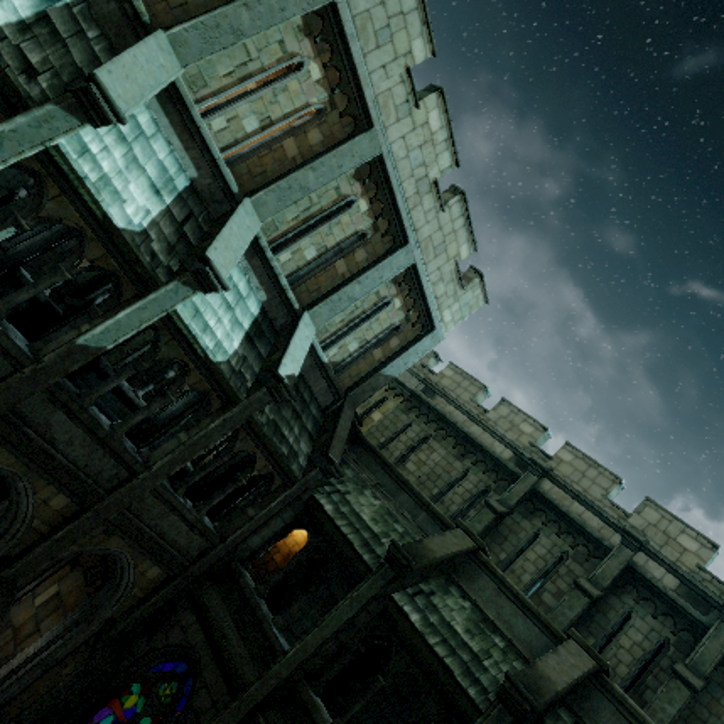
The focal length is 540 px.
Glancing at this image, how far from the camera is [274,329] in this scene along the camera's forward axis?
519 inches

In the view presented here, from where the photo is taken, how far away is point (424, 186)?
1362 centimetres

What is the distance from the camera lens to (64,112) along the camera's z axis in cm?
793

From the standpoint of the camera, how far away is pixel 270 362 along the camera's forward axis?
1269 cm

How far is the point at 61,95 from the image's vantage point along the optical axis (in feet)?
25.7

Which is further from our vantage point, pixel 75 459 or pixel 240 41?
pixel 75 459

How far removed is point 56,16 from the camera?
8074 mm

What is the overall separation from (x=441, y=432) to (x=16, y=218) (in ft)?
49.2

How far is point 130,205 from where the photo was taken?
929 centimetres

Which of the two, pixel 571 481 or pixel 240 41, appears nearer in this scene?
pixel 240 41

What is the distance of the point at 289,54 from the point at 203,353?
6181 millimetres

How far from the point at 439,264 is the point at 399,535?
24.3 ft

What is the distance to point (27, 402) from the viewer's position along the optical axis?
9.83m

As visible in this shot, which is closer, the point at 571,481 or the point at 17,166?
the point at 17,166

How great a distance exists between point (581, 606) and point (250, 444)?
9.58m

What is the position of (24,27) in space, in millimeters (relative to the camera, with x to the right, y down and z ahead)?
(-4600, -4616, 7654)

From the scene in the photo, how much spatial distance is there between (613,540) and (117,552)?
42.3 feet

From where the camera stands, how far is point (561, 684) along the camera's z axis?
10.0m

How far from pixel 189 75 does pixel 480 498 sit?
47.3ft

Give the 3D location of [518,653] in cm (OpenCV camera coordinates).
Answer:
(335, 611, 1140)

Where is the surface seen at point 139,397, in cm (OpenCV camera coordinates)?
(-670, 104, 1726)

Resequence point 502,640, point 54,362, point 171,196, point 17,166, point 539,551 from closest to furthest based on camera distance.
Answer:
point 17,166 < point 54,362 < point 171,196 < point 502,640 < point 539,551

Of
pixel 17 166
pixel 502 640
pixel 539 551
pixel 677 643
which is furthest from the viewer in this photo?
pixel 539 551
